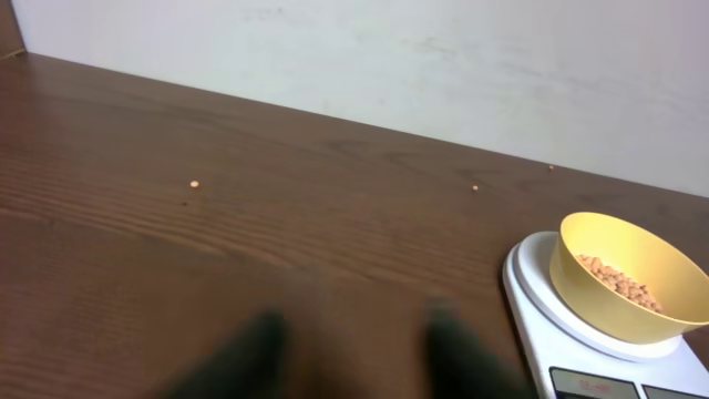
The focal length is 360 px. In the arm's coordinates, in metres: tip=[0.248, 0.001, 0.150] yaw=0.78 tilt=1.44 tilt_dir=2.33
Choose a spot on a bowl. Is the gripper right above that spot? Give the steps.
Bowl: pixel (599, 249)
Going straight down, the gripper lands: below the image
Offset right in the image: about 0.255 m
Offset up in the image: about 0.197 m
Image right, in the arm's axes = (cos(yaw), sin(yaw)) = (cos(0.78), sin(0.78)) = (0.711, 0.703)
Image up, in the arm's axes = (-sin(yaw), cos(yaw)) = (-0.703, 0.711)
Move = offset right * image right + offset up * image up = 0.255 * (0.711, 0.703) + 0.197 * (-0.703, 0.711) = (0.043, 0.319) m
Goal = tip + move = (0.248, 0.001) + (0.043, 0.319) = (0.291, 0.320) m
Distance to move = sqrt(0.043^2 + 0.319^2) = 0.322 m
Lined up (within 0.02 m)? 0.322 >= 0.02, so no
